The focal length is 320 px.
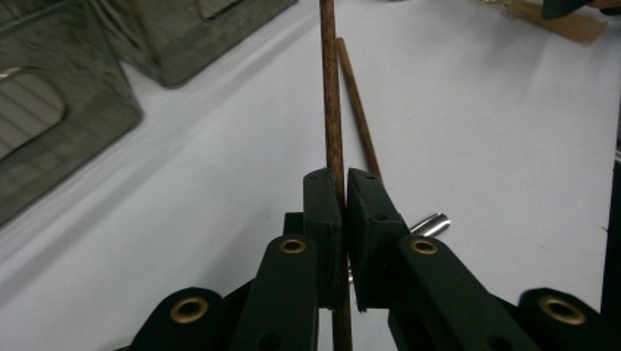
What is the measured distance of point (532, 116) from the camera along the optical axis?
22.8cm

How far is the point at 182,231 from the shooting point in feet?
0.52

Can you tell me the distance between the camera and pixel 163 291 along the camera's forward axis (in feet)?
0.47

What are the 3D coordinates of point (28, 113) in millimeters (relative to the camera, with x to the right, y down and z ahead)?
(-118, -26, 132)

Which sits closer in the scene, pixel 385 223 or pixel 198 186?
pixel 385 223

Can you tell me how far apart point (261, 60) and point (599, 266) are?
0.791ft

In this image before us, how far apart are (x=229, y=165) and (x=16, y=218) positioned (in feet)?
0.34

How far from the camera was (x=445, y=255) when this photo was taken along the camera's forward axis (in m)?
0.07

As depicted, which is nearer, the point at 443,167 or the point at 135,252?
the point at 135,252

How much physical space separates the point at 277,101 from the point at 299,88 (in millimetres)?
20

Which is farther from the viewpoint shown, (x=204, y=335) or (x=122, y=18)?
(x=122, y=18)

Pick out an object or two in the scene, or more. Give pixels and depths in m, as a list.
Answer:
- brown chopstick (331, 103): 0.120 m

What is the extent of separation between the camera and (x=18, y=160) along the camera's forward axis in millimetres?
138

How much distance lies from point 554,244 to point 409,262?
0.524 feet

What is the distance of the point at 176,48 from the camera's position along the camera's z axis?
187 millimetres

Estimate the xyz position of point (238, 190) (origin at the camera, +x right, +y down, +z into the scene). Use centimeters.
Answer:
(-4.0, 0.8, 17.4)

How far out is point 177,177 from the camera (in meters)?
0.17

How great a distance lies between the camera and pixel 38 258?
146 mm
